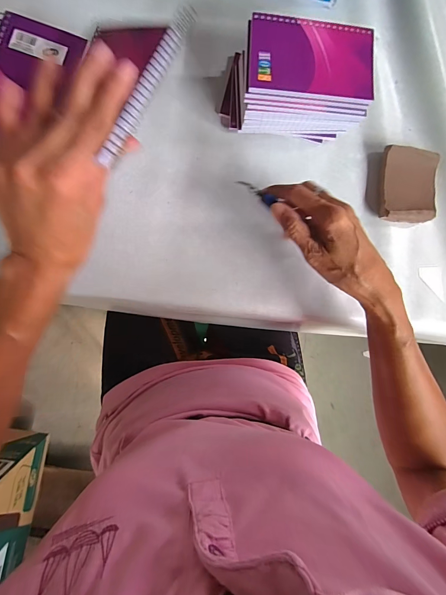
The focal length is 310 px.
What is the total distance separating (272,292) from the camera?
36.3 cm

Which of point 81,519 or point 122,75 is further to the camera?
point 81,519

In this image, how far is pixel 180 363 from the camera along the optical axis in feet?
1.558

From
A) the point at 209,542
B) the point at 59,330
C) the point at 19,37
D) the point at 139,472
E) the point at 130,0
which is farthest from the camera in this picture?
the point at 59,330

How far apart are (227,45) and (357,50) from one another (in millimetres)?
155

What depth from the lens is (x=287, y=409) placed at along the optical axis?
0.398m

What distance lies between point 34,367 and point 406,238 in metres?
1.217

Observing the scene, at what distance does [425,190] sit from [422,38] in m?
0.201

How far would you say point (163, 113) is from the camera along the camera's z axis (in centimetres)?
35.2

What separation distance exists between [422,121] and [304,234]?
27.2 centimetres

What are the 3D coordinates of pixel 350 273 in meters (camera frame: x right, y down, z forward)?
(0.109, -0.022, 0.266)

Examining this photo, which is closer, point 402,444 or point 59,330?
point 402,444

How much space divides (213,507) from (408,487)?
0.240 meters

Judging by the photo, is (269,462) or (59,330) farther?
(59,330)

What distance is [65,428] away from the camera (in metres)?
1.194

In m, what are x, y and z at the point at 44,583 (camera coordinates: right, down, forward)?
(-0.104, 0.165, 0.184)

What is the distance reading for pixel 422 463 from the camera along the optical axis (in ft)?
1.018

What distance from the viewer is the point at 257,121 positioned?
1.111 ft

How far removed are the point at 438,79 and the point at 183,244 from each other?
15.40 inches

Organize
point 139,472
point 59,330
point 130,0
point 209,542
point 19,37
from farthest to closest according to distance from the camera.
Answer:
point 59,330
point 130,0
point 19,37
point 139,472
point 209,542

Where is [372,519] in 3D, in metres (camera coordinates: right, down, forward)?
(0.097, 0.144, 0.209)

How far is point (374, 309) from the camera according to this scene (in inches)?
10.77

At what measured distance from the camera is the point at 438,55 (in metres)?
0.390
